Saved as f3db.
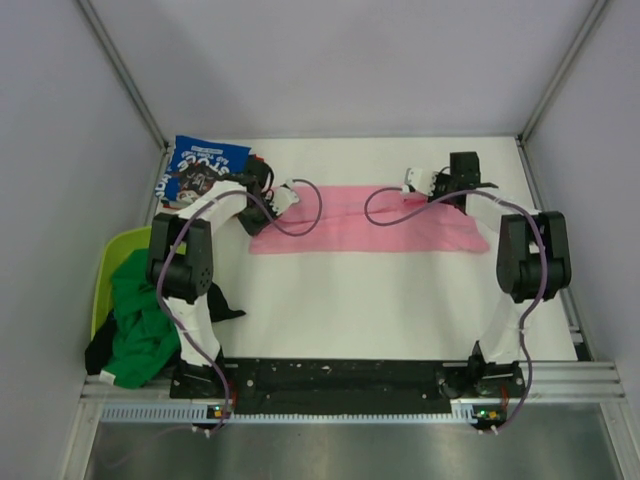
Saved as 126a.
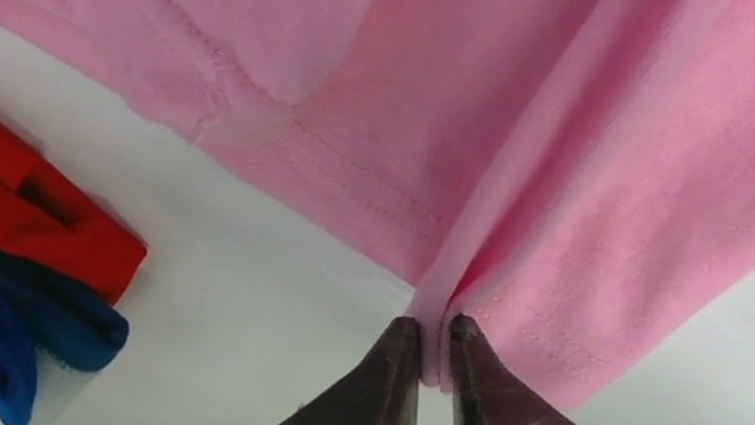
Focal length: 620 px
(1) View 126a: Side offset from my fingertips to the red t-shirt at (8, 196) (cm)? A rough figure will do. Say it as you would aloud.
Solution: left eleven centimetres
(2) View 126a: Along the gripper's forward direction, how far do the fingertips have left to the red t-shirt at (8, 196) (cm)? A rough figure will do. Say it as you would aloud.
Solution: three centimetres
